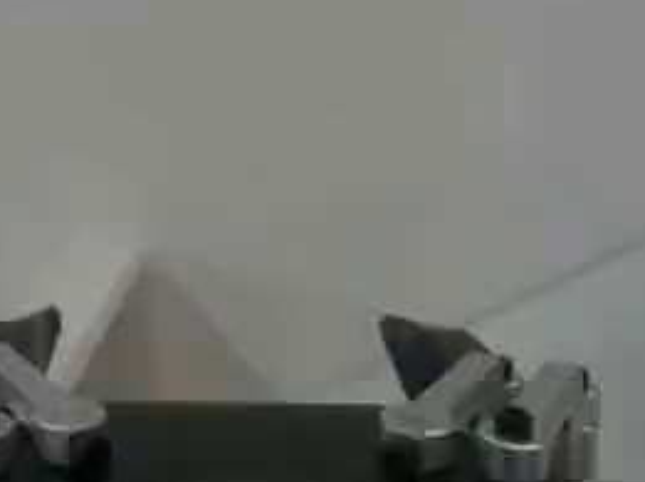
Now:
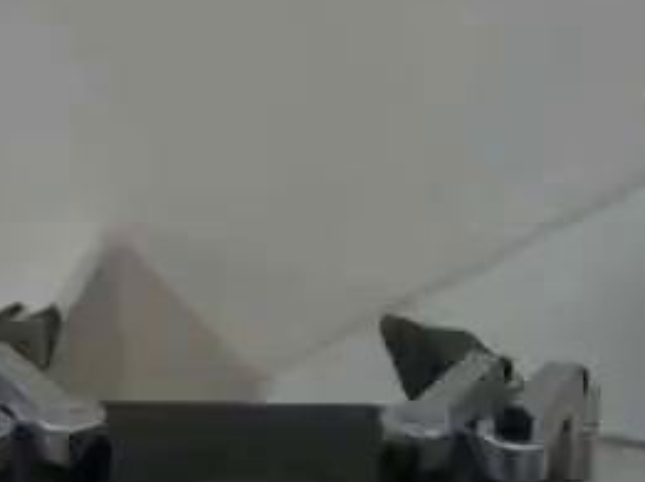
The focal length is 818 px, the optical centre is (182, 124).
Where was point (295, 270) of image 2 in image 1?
[328, 297]
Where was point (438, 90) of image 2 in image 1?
[479, 121]
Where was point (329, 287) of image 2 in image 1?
[362, 316]
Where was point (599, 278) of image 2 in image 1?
[641, 317]
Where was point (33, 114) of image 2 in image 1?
[70, 134]
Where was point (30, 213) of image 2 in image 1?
[64, 232]
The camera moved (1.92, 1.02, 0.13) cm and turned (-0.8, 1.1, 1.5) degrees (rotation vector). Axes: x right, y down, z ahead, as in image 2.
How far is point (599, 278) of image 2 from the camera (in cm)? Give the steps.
In image 1: (641, 317)
Lens distortion: small
With the camera's turn undone = (641, 317) rotated by (0.8, -1.1, -1.5) degrees = (624, 291)
Parallax in x = 624 - 599 = 25 px
Pixels from centre = 624 - 182 = 442 px
Depth = (focal length * move right - pixels from centre * move ahead) / parallax = (818 * 1.92 - 442 * 0.13) / 25 = (1570.56 - 57.46) / 25 = 1513.1 / 25 = 60.5 cm
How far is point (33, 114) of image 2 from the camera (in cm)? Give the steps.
In image 1: (70, 134)
Lens distortion: small
With the camera's turn undone = (70, 134) rotated by (0.8, -1.1, -1.5) degrees = (54, 126)
Parallax in x = 54 - 33 = 21 px
Pixels from centre = 54 - 182 = -128 px
Depth = (focal length * move right - pixels from centre * move ahead) / parallax = (818 * 1.92 - (-128) * 0.13) / 21 = (1570.56 - (-16.64)) / 21 = 1587.2 / 21 = 75.6 cm
